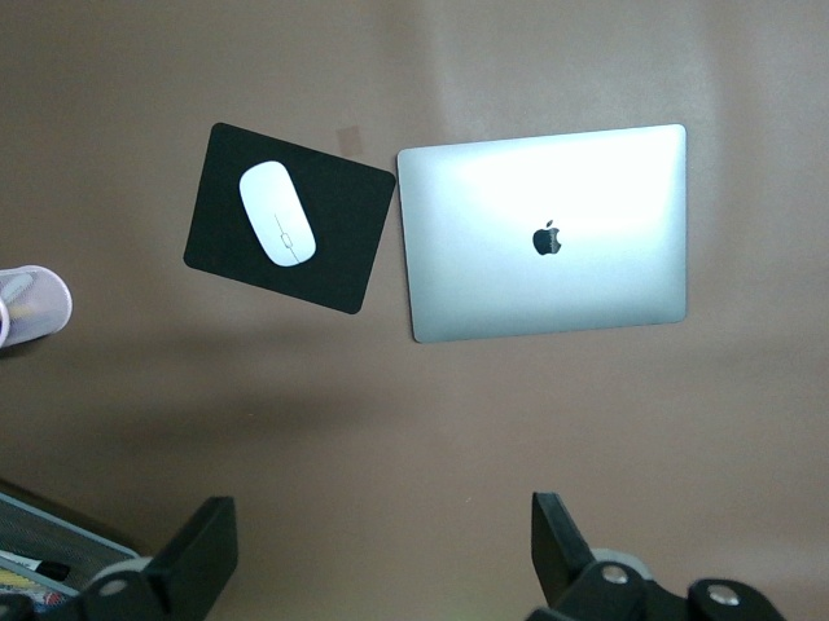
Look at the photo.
1. Which side of the silver-grey laptop would you tap to send it toward the middle of the picture, left or right?
1) left
2) right
2)
2. If someone meant to list the white mouse and the silver-grey laptop from left to right but mistakenly went right to left, which would they name first, the silver-grey laptop or the white mouse?
1) the silver-grey laptop
2) the white mouse
1)
3. Suppose the white mouse gets flicked horizontally so it leaves the picture as soon as possible. Does it go left or right?
1) right
2) left
2)
